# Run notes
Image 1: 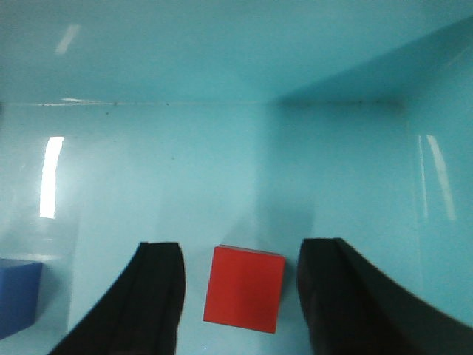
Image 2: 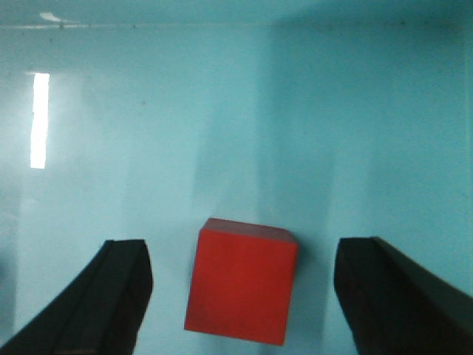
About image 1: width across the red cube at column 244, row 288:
32 mm.
